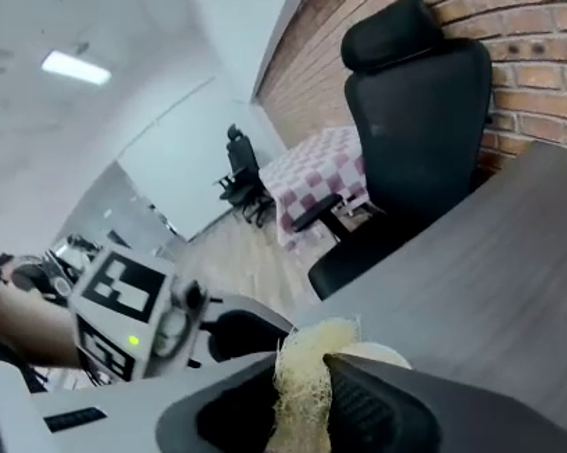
[INFO] the surface at (330, 134)-to-surface at (245, 71) depth gap: 820 mm
[INFO] the pale yellow loofah scrubber seen at (300, 409) camera distance: 86 mm
[INFO] the surface at (452, 349) z distance from camera: 166 mm
[INFO] the surface at (234, 366) distance to camera: 79 mm
[INFO] point-to-point distance the surface at (234, 366)–the pale yellow loofah scrubber seen at (300, 409): 47 mm
[INFO] the surface at (156, 191) depth from viewpoint: 3887 mm
